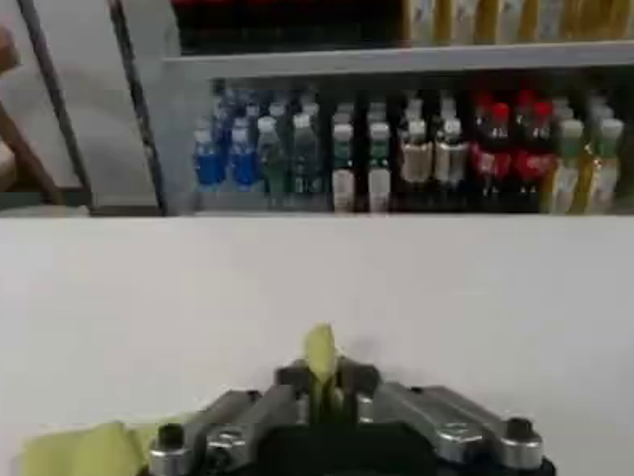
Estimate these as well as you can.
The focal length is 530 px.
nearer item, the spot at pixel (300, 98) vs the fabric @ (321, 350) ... fabric @ (321, 350)
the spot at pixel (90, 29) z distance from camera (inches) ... 64
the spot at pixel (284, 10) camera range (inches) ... 39
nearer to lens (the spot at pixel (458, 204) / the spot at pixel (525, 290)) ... spot at pixel (525, 290)
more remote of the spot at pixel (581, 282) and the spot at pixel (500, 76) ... spot at pixel (500, 76)
